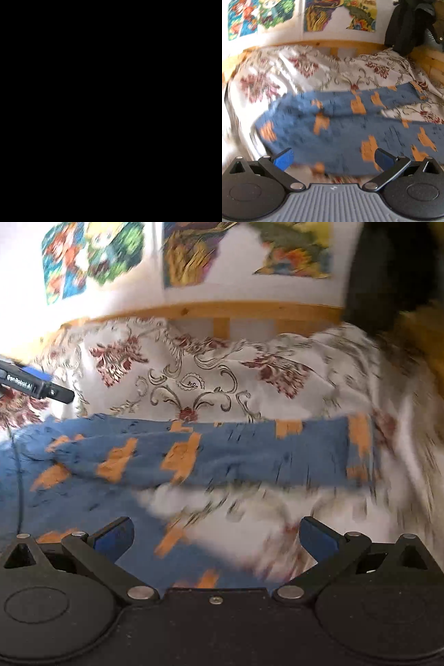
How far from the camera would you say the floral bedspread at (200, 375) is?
51.9 cm

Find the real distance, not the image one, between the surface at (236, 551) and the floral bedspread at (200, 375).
38.5 cm

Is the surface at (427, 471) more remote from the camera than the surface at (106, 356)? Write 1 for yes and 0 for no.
0

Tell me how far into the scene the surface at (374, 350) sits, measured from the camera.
41.4 cm

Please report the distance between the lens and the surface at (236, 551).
22.7 cm

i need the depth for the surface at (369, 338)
44.2 cm

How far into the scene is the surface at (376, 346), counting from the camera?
41.8 cm

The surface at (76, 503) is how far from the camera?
28.9 cm

